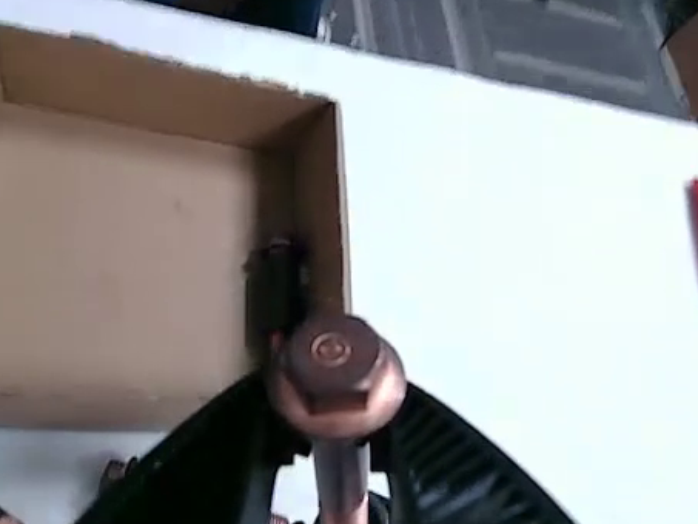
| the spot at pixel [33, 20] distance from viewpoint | 15.1 in |
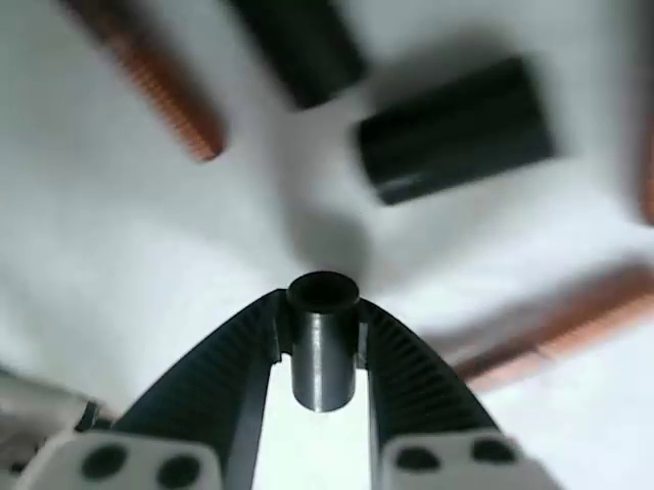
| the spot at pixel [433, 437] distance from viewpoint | 3.0 in |
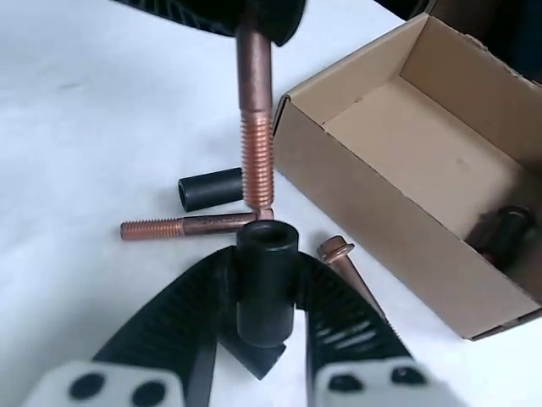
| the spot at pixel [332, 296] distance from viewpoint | 4.2 in |
